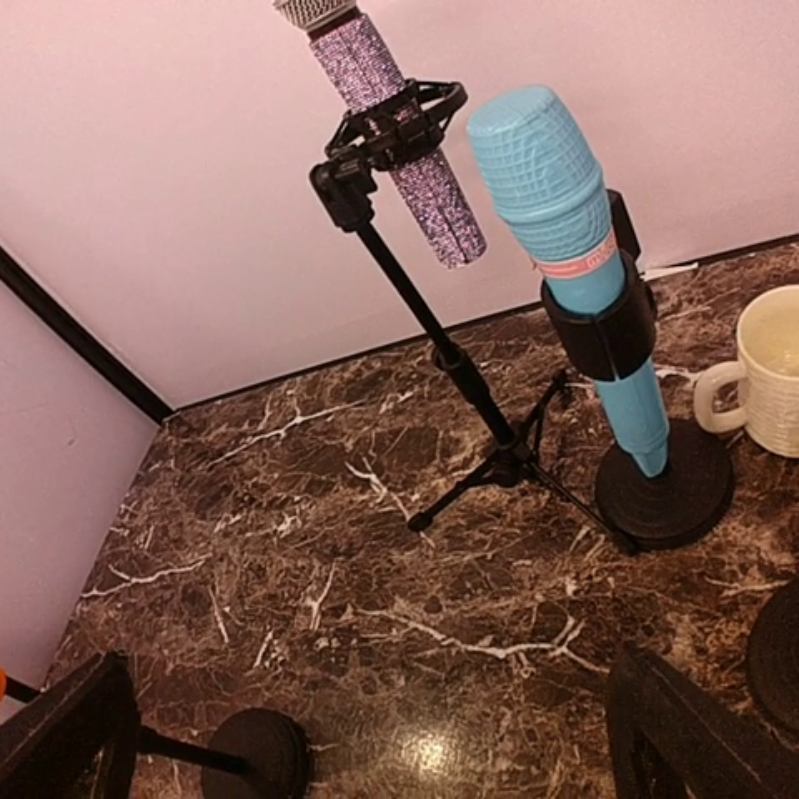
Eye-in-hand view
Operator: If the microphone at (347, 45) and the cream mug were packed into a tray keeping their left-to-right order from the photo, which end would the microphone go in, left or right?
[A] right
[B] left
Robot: B
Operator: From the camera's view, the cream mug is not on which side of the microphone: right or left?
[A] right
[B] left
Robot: B
